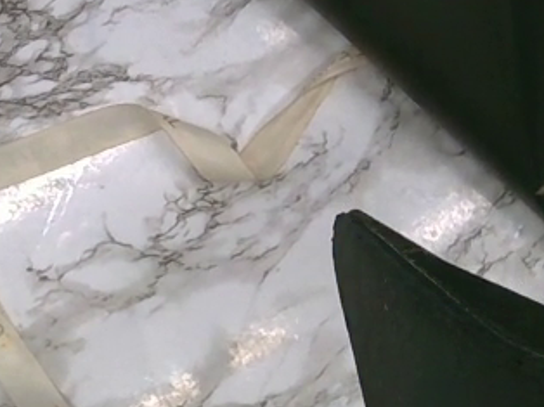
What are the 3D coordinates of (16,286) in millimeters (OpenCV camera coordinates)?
(-156, 51, 402)

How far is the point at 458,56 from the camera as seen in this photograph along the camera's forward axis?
1.276 ft

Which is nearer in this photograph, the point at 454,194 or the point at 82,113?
the point at 82,113

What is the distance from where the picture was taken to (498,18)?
380 millimetres

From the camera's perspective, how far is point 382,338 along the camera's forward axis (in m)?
0.125

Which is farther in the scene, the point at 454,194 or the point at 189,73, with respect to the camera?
the point at 454,194

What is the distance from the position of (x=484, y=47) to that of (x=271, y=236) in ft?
0.531

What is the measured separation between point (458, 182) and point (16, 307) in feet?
0.922

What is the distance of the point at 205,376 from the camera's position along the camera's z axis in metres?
0.422

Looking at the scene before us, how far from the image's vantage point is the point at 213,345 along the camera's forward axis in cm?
42.2

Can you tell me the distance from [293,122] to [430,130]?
0.084m

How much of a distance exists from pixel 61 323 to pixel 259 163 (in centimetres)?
15.5

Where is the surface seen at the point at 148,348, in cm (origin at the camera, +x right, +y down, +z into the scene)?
(-7.6, 8.8, 41.6)

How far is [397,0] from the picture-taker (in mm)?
374

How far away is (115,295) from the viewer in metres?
0.411

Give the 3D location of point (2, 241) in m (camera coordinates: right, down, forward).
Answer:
(-0.164, 0.024, 0.399)

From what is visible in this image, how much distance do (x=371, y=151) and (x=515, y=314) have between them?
13.26 inches

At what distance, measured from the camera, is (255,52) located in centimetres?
41.4

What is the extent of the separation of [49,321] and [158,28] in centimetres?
19.1

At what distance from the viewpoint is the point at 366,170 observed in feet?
1.405

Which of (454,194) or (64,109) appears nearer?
(64,109)
